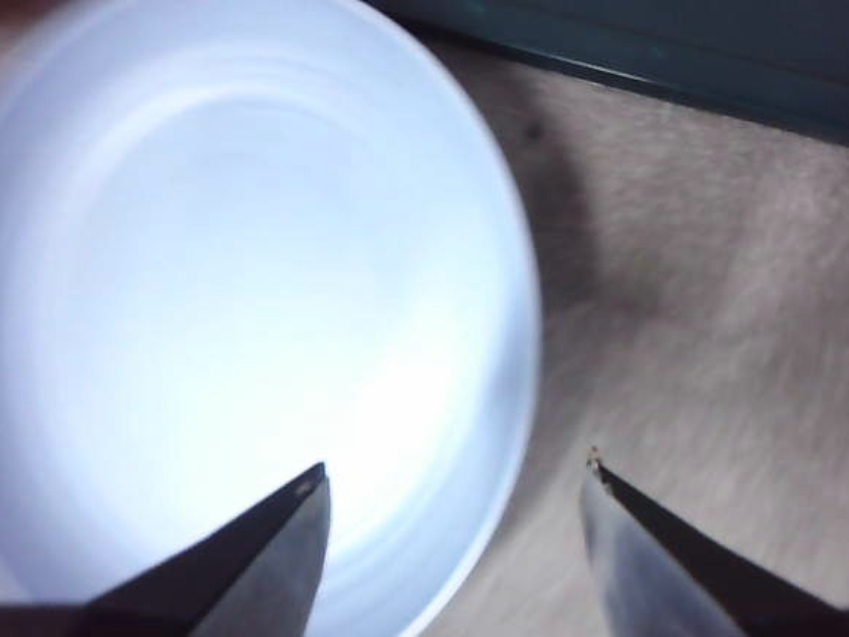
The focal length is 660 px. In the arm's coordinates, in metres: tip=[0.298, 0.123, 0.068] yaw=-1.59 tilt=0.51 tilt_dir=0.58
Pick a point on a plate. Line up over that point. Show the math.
Plate: pixel (257, 272)
Where the gripper would land: (504, 457)
Offset right in the picture ~ -0.076 m
Offset up in the picture ~ 0.052 m
Picture right, in the arm's axes = (cos(yaw), sin(yaw)) = (cos(-1.59), sin(-1.59)) = (-0.019, -1.000)
Picture up, in the arm's axes = (-sin(yaw), cos(yaw)) = (1.000, -0.019)
Move = offset right * picture right + offset up * picture up = -0.076 * (-0.019, -1.000) + 0.052 * (1.000, -0.019) = (0.053, 0.075) m
Target = tip + move = (0.298, 0.123) + (0.053, 0.075) = (0.351, 0.198) m
Length of the move = sqrt(0.053**2 + 0.075**2) = 0.092 m
Lined up already (within 0.02 m)? 0.092 >= 0.02, so no
